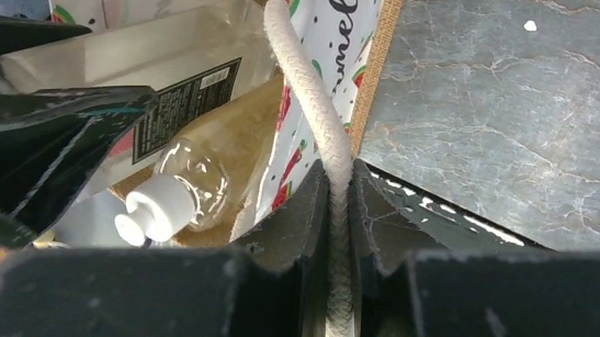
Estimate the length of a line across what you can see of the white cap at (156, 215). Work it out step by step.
Actual size ≈ 2.8 cm
Opposite edges: (135, 189), (173, 235)
Apparent size = √((173 - 135)² + (235 - 189)²) = 60 px
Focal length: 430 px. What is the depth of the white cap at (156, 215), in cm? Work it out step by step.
Depth = focal length × actual size / apparent size = 430 × 2.8 / 60 = 20.1 cm
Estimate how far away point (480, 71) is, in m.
0.289
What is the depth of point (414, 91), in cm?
31.8
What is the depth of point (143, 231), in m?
0.197
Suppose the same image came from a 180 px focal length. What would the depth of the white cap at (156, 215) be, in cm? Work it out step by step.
Depth = focal length × actual size / apparent size = 180 × 2.8 / 60 = 8.4 cm
